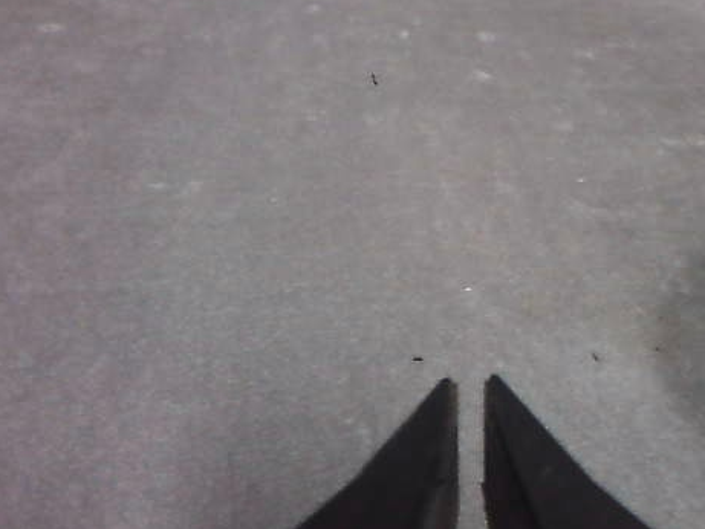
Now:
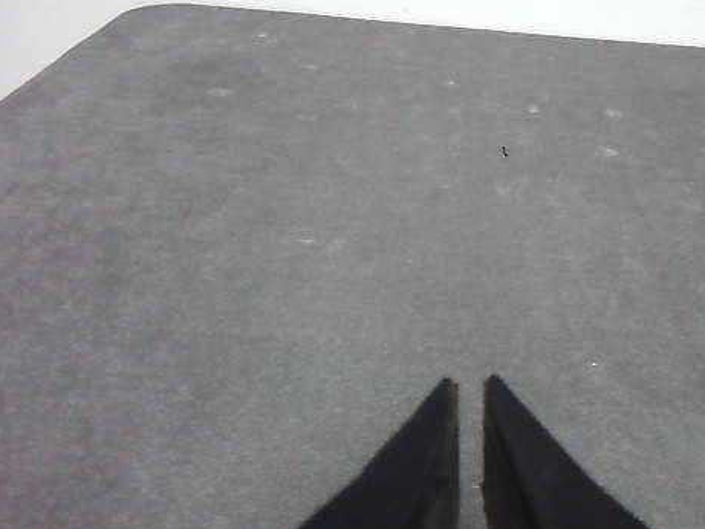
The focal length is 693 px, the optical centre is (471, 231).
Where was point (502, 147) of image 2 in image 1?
[371, 75]
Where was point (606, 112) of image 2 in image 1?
[478, 35]
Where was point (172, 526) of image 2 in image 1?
[18, 499]
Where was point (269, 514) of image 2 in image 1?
[128, 474]
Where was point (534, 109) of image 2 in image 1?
[404, 34]
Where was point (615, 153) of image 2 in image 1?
[488, 77]
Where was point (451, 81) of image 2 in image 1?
[315, 7]
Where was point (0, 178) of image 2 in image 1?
out of view
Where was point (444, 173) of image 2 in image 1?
[309, 105]
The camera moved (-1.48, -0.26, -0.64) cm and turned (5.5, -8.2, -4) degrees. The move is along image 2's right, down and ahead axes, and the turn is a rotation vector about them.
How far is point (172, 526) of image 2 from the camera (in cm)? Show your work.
Match in image 1: (18, 499)
Lens distortion: small
Without the rotation = (18, 499) rotated by (-5.5, 8.2, 4) degrees = (116, 525)
Shift in x = 116 - 172 = -56 px
Pixels from centre = 116 - 471 = -355 px
Depth = (focal length × move right - pixels from centre × move ahead) / shift = (693 × (-1.48) - (-355) × (-0.64)) / (-56) = (-1025.64 - 227.2) / (-56) = -1252.84 / (-56) = 22.4 cm
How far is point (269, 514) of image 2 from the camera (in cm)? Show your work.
Match in image 1: (128, 474)
Lens distortion: small
Without the rotation = (128, 474) rotated by (-5.5, 8.2, 4) degrees = (217, 513)
Shift in x = 217 - 269 = -52 px
Pixels from centre = 217 - 471 = -254 px
Depth = (focal length × move right - pixels from centre × move ahead) / shift = (693 × (-1.48) - (-254) × (-0.64)) / (-52) = (-1025.64 - 162.56) / (-52) = -1188.2 / (-52) = 22.9 cm
